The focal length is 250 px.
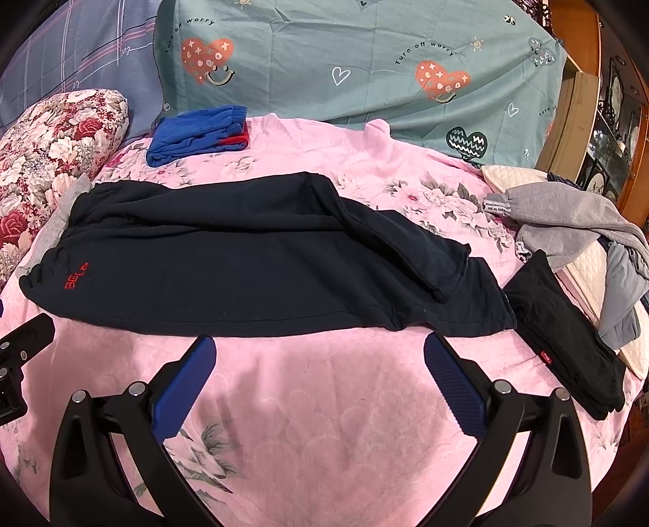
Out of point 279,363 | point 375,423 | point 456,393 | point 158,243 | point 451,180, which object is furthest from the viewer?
point 451,180

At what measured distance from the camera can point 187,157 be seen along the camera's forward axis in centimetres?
39.5

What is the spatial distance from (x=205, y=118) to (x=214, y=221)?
0.331 meters

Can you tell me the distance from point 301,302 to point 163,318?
0.430ft

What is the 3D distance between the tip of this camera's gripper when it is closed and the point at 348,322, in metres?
0.096

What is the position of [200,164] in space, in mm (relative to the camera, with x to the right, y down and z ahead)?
(-217, -178, 384)

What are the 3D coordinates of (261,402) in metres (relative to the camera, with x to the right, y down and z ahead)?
(-0.044, 0.101, 0.159)

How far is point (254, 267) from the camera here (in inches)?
9.69

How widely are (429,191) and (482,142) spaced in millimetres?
382

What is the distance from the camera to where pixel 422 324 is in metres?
0.233

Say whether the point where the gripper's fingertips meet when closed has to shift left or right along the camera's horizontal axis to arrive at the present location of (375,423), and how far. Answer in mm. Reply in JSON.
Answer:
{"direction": "right", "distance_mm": 39}

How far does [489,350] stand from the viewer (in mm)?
214

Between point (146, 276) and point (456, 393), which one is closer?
point (456, 393)

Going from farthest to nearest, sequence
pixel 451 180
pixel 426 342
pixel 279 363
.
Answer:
pixel 451 180, pixel 279 363, pixel 426 342

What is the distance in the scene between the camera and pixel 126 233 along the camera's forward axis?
0.241m

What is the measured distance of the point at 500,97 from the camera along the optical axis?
0.463 m

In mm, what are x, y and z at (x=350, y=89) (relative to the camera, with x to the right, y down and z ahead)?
(68, -416, 488)

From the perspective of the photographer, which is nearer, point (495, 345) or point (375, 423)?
point (375, 423)

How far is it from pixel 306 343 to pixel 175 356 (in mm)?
113

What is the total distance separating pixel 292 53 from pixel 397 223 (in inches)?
18.78

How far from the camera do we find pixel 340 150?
469 millimetres

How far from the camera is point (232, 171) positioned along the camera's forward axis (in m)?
0.383

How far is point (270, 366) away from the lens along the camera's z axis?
0.183 m

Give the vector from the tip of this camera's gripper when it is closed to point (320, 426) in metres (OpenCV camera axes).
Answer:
(-0.002, 0.079, 0.021)

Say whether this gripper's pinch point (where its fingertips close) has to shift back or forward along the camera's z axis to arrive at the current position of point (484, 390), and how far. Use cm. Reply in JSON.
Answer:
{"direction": "back", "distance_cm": 6.6}
